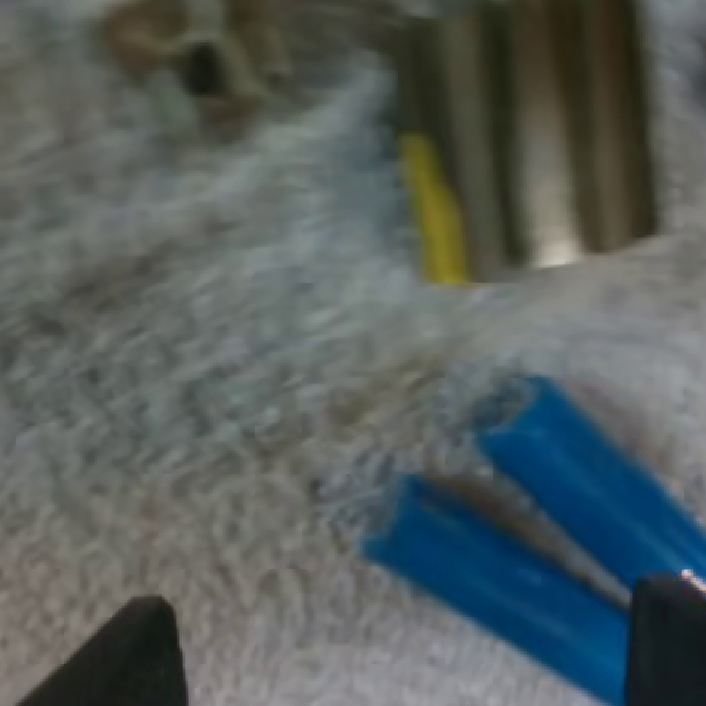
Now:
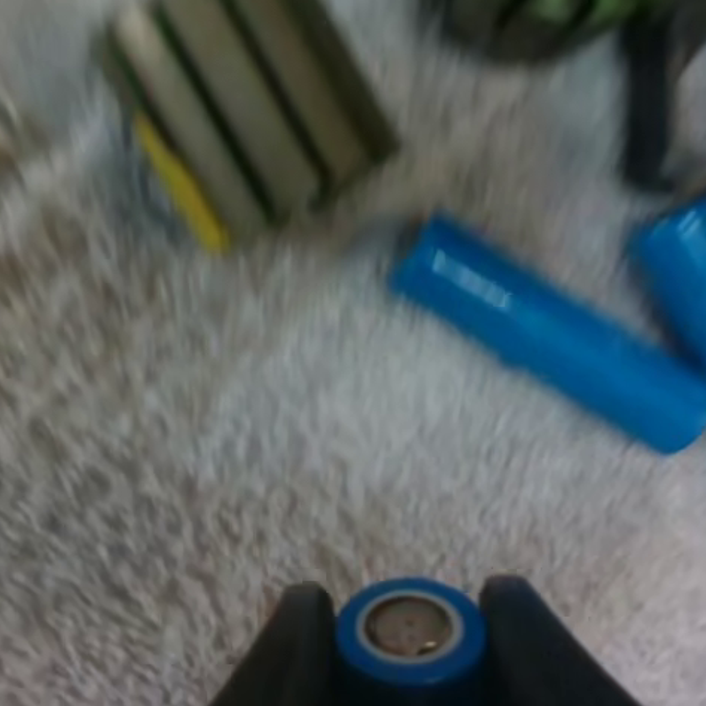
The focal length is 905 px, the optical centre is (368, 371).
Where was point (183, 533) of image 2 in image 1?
[301, 529]
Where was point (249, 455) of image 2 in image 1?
[385, 472]
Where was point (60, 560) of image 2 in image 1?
[178, 523]
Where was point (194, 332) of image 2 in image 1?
[367, 341]
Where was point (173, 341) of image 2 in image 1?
[345, 344]
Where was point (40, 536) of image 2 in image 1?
[166, 496]
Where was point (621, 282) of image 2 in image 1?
out of view
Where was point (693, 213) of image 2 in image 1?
out of view
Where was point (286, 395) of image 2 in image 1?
[438, 425]
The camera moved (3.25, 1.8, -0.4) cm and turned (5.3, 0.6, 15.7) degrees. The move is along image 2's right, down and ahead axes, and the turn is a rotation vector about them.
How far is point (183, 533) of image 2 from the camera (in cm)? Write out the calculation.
Match in image 1: (301, 529)
Lens distortion: small
Corrected for the turn = (301, 529) rotated by (-5.3, -0.6, -15.7) degrees = (348, 630)
Shift in x = 348 - 183 = 165 px
Pixels from centre = 348 - 368 = -20 px
Depth = (focal length · move right - pixels from centre · move ahead) / shift = (905 · 3.25 - (-20) · (-0.4)) / 165 = (2941.25 - 8) / 165 = 2933.25 / 165 = 17.8 cm
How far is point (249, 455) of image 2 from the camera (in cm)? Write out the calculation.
Match in image 1: (385, 472)
Lens distortion: small
Corrected for the turn = (385, 472) rotated by (-5.3, -0.6, -15.7) degrees = (414, 550)
Shift in x = 414 - 249 = 165 px
Pixels from centre = 414 - 368 = 46 px
Depth = (focal length · move right - pixels from centre · move ahead) / shift = (905 · 3.25 - 46 · (-0.4)) / 165 = (2941.25 - (-18.4)) / 165 = 2959.65 / 165 = 17.9 cm
